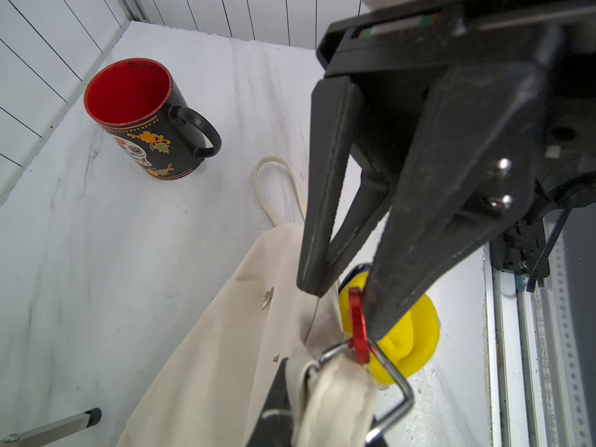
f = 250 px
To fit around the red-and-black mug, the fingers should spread 9.4 cm.
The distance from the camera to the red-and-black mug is 34.1 cm.
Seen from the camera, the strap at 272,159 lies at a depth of 38.6 cm.
